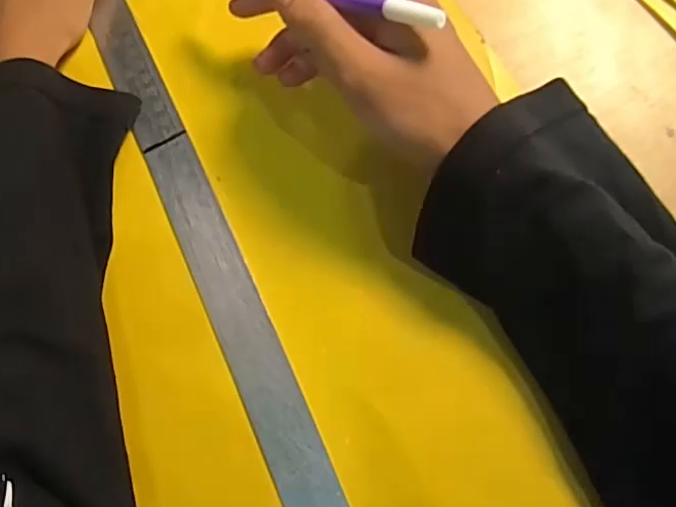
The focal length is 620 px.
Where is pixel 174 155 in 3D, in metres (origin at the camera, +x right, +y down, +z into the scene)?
(-0.080, -0.050, 0.301)

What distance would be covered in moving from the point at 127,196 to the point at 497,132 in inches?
7.21

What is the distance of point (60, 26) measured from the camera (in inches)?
11.77

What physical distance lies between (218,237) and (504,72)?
0.161 m

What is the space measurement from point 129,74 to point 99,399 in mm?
174

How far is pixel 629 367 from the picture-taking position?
220 mm

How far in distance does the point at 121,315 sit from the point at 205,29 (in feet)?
0.516

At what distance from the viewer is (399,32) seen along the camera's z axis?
0.755 feet

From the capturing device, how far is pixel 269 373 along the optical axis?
0.273m

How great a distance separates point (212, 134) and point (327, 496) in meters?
0.180

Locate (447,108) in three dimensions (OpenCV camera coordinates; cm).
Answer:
(4.3, -5.4, 23.0)

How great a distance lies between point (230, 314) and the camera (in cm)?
28.1

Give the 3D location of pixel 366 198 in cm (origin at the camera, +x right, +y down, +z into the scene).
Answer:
(1.3, -2.5, 28.5)

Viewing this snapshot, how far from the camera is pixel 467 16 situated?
299mm

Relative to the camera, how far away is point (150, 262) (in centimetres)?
29.3

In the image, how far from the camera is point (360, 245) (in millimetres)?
282

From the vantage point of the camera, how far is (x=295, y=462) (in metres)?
0.263
